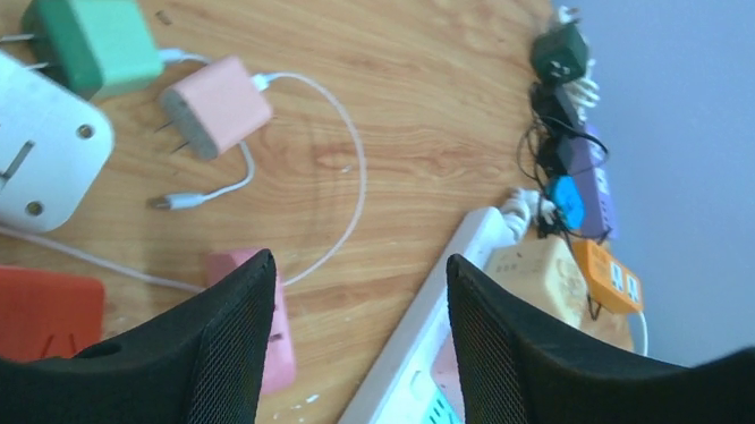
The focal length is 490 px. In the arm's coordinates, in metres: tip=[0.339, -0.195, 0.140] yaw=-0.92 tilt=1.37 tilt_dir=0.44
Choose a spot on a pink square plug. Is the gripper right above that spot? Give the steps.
Pink square plug: at (215, 107)
Spot straight below the gripper: (172, 312)
Gap right in the image ≈ -0.010 m, after correcting for the viewing angle (in raw pixels, the point is right of the landing spot)
Gap up in the image ≈ 0.098 m
Image right, in the arm's axes = (cos(yaw), sin(yaw)) = (cos(-0.92), sin(-0.92)) = (0.606, -0.796)
Image up, in the arm's axes = (-sin(yaw), cos(yaw)) = (0.796, 0.606)
Move = gap right × image right + gap up × image up = -0.010 × (0.606, -0.796) + 0.098 × (0.796, 0.606) = (0.072, 0.067) m
Goal = tip + move = (0.339, -0.195) + (0.072, 0.067) = (0.411, -0.128) m
Length of the move = √(0.072² + 0.067²) = 0.098 m
Lined up (within 0.02 m)? 0.098 ≥ 0.02, so no
